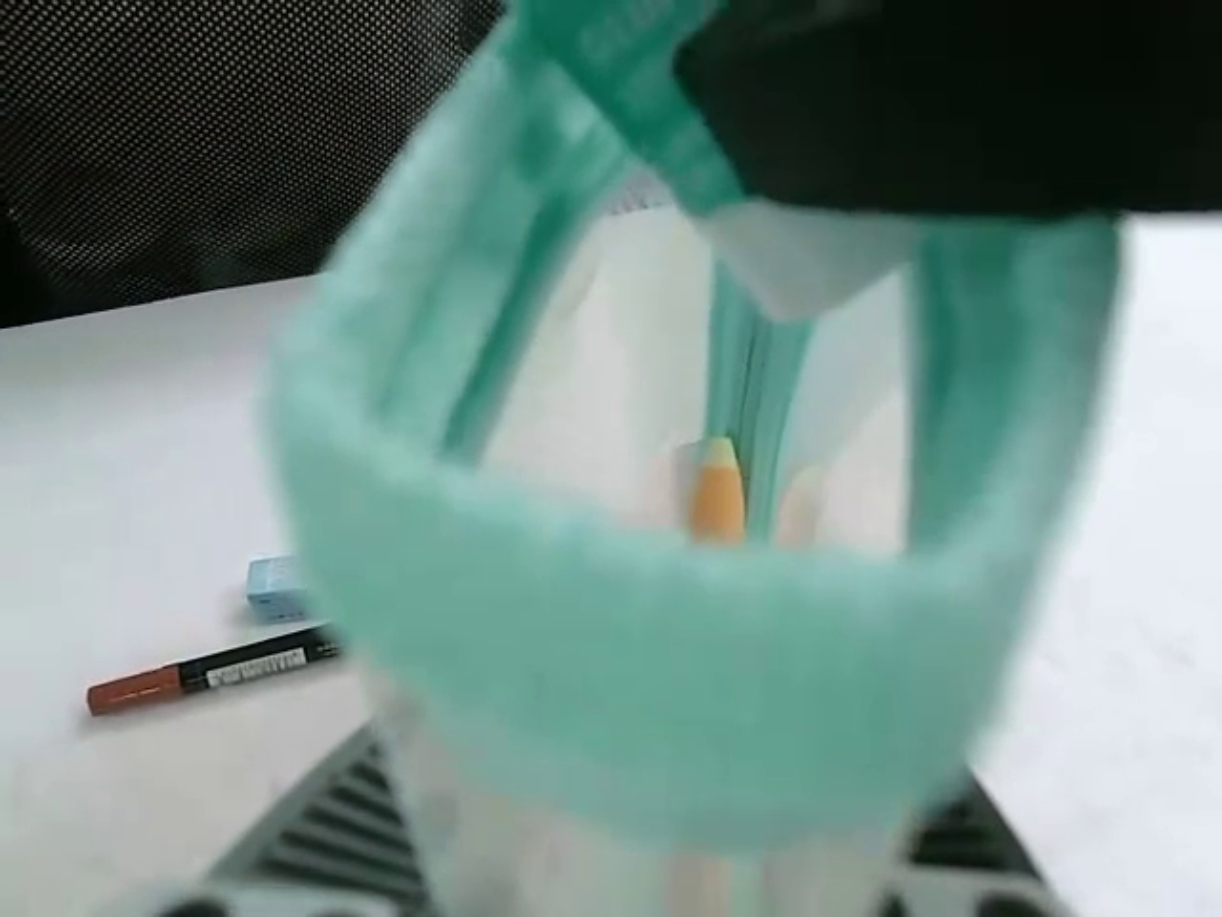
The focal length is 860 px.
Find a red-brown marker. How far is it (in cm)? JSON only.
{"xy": [220, 669], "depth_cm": 26.8}
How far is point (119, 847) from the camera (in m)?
0.231
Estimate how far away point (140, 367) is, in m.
0.393
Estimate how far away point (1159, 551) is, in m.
0.330
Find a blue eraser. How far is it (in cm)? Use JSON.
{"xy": [277, 583], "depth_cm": 28.6}
